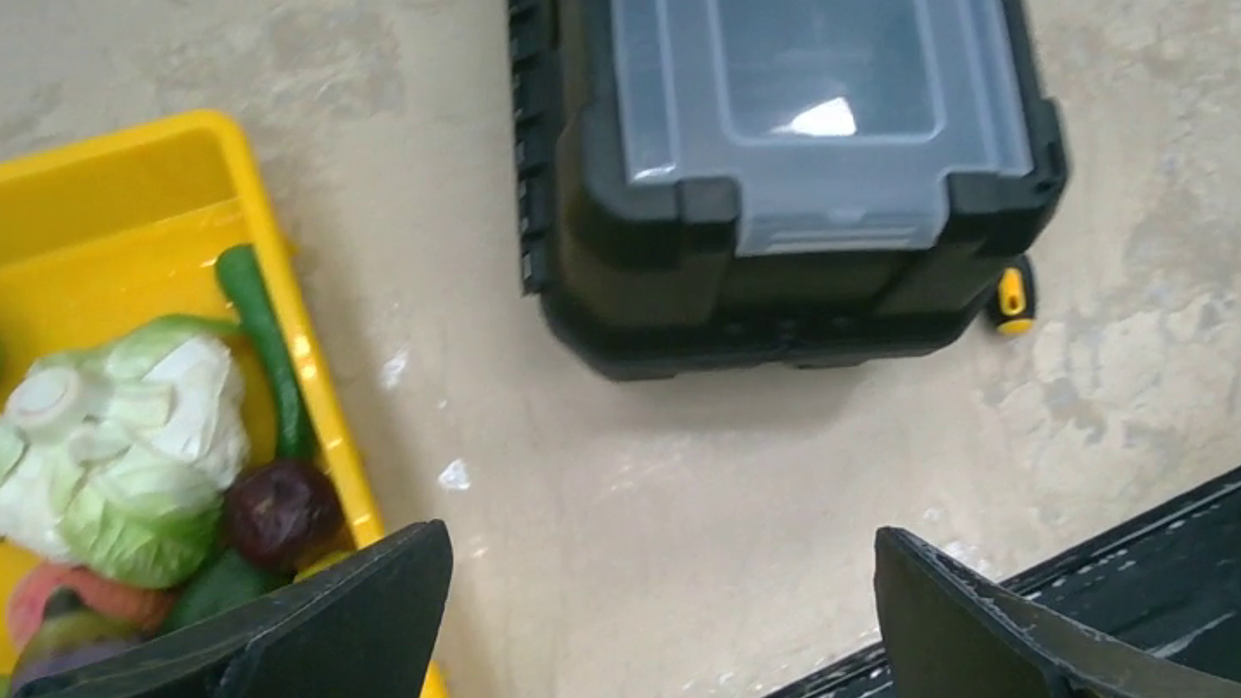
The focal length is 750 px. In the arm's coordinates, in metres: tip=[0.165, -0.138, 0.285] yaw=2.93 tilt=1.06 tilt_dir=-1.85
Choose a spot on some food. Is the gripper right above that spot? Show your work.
Food: at (119, 454)
Where the gripper would land: (627, 566)
Error right in the picture ≈ -0.220 m
Error up in the picture ≈ 0.044 m
Picture right, in the arm's axes = (cos(yaw), sin(yaw)) = (cos(2.93), sin(2.93)) = (-0.978, 0.210)
Picture up, in the arm's axes = (-sin(yaw), cos(yaw)) = (-0.210, -0.978)
Move = error right × picture right + error up × picture up = -0.220 × (-0.978, 0.210) + 0.044 × (-0.210, -0.978) = (0.206, -0.089) m
Goal = tip + move = (0.165, -0.138) + (0.206, -0.089) = (0.371, -0.227) m
Distance to move = √(0.206² + (-0.089)²) = 0.224 m
Lined up (within 0.02 m)? 0.224 ≥ 0.02, so no
